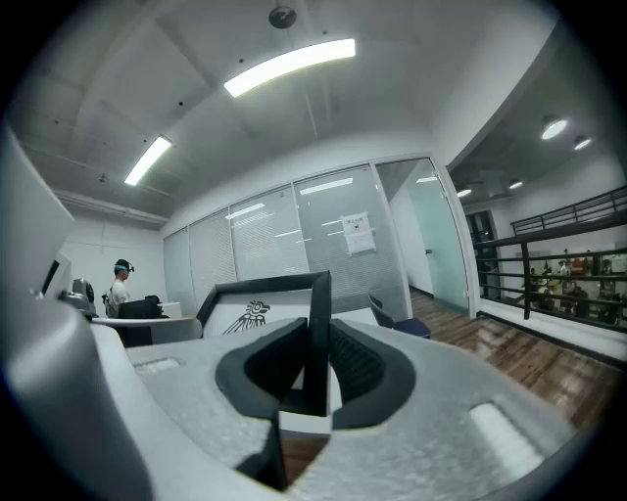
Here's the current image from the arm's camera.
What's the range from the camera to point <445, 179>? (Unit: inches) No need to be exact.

The depth is 65 inches.

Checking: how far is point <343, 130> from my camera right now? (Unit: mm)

The camera is 2002 millimetres from point <343, 130>.

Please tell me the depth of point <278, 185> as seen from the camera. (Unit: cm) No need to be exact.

Depth: 207 centimetres.

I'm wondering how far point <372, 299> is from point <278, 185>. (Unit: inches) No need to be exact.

Approximately 77 inches.

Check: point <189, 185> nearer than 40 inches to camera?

no

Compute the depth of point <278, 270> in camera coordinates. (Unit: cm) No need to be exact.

Point <278, 270> sits about 197 centimetres away.

